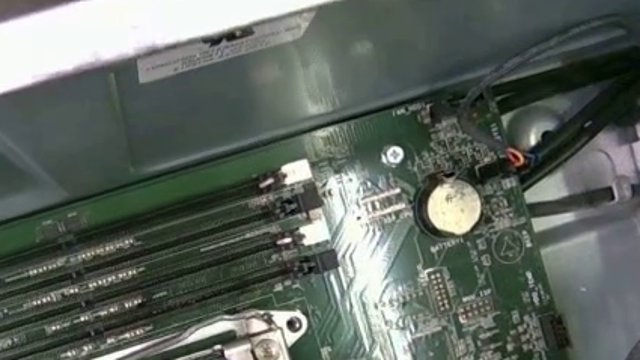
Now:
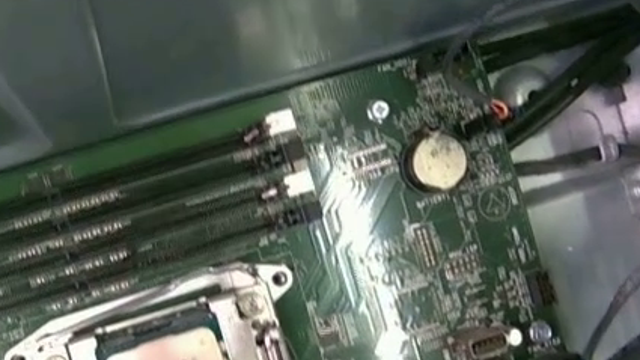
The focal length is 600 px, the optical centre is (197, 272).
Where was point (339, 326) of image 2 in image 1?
out of view
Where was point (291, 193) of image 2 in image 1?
[306, 242]
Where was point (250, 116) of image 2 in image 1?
[266, 163]
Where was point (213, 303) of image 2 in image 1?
[228, 350]
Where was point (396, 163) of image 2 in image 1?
[410, 207]
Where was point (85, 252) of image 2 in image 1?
[100, 299]
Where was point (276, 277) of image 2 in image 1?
[290, 323]
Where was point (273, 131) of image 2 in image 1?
[289, 181]
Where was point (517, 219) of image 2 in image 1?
[531, 262]
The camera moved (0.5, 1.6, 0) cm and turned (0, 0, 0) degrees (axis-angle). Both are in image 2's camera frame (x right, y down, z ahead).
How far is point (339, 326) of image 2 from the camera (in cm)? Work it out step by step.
In image 1: out of view, so can't triangulate
Depth by eye ≈ 21.2 cm
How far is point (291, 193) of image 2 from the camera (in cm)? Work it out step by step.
In image 1: (306, 242)
Lens distortion: small
Corrected for the turn = (306, 242) rotated by (0, 0, 0) degrees = (306, 242)
Parallax in y = 242 − 193 = 49 px
Pixels from centre = 242 − 272 = -30 px
Depth = (focal length × move down − pixels from centre × move ahead) ÷ parallax = (600 × 1.6 − (-30) × 0) ÷ 49 = (960 − 0) ÷ 49 = 960 ÷ 49 = 19.6 cm
